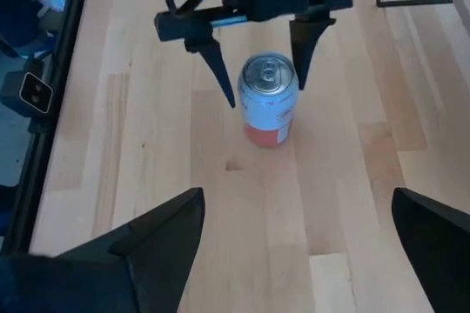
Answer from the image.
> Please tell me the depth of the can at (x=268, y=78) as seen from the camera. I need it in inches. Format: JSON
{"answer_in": 11.3}
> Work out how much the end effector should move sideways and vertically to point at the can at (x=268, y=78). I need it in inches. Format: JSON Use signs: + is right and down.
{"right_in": -0.7, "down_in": -1.2}
